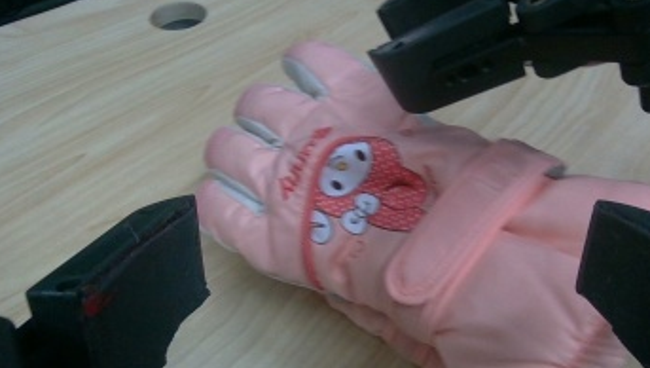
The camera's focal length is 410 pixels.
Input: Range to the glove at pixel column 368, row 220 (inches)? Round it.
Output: 6 inches
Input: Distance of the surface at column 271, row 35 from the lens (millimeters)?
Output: 368 millimeters
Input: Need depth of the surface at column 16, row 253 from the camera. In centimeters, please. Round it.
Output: 23 centimeters
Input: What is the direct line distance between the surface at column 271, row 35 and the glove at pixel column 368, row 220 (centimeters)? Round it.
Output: 26 centimeters
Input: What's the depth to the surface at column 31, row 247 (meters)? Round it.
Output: 0.23 meters
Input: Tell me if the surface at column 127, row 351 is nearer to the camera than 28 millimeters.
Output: No
